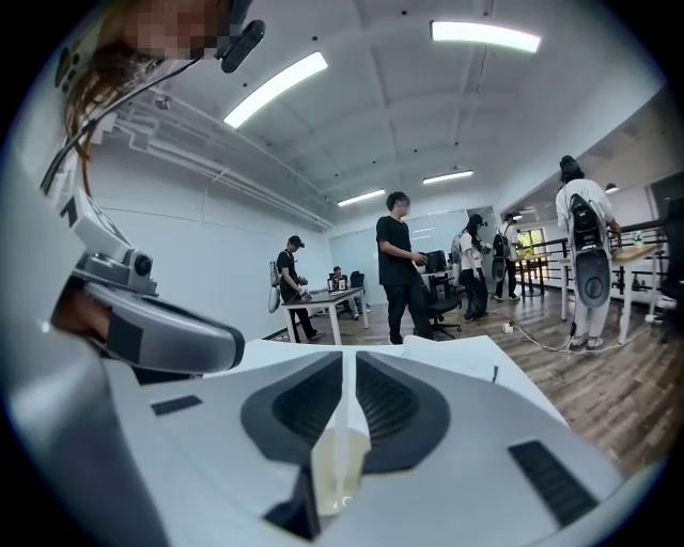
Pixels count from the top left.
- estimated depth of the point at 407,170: 4113 millimetres
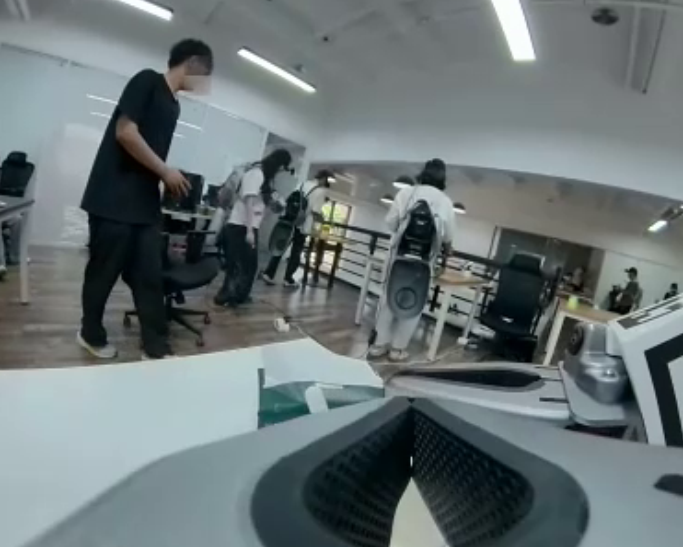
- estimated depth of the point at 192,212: 3613 millimetres
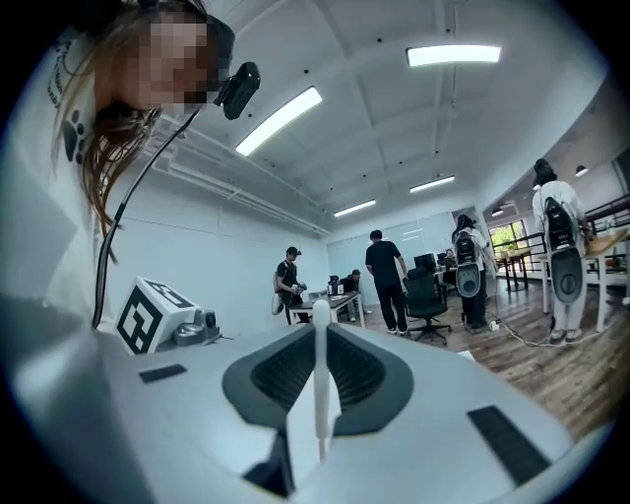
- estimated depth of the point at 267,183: 3539 millimetres
